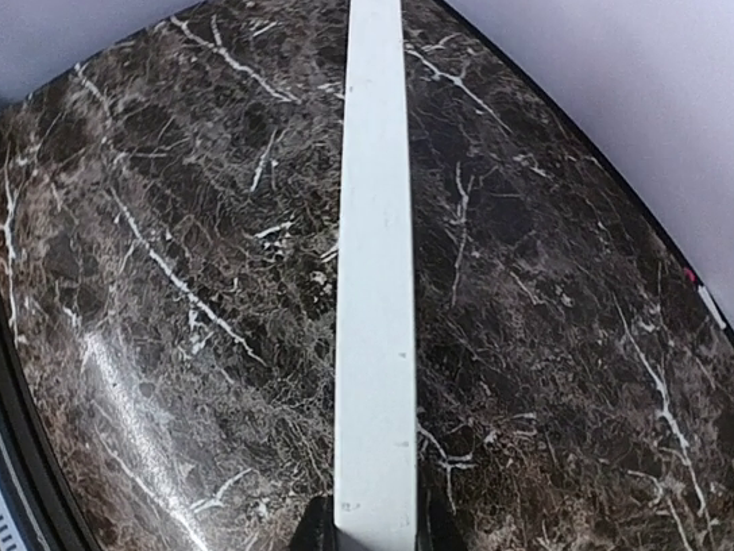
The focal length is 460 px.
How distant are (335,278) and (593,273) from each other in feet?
0.915

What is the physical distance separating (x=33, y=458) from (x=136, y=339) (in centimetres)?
17.5

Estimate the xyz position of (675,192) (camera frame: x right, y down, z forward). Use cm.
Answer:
(37.1, -10.2, 46.7)

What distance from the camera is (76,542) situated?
336 mm

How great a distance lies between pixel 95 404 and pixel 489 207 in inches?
18.00

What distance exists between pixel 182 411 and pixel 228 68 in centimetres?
42.2

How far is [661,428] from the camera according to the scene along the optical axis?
407 mm

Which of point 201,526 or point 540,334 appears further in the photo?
point 540,334

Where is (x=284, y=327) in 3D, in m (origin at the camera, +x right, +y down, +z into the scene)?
(-0.078, 0.049, 0.429)

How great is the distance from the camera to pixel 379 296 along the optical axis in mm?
91

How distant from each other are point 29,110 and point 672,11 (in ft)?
2.674

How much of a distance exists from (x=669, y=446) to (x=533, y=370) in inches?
7.40

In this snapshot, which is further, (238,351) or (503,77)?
(503,77)

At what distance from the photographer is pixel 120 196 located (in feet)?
1.543

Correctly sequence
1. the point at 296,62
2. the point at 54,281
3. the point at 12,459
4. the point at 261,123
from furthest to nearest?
the point at 296,62 → the point at 261,123 → the point at 54,281 → the point at 12,459

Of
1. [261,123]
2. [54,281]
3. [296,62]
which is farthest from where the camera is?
[296,62]

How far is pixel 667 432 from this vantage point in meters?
0.406

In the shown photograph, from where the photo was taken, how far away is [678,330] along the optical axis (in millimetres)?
448

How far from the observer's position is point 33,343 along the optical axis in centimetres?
40.4

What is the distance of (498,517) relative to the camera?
375 mm

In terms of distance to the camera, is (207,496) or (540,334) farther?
(540,334)

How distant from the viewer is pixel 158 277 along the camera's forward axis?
0.439m

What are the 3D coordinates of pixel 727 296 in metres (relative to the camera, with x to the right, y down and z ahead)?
(0.450, 0.025, 0.455)
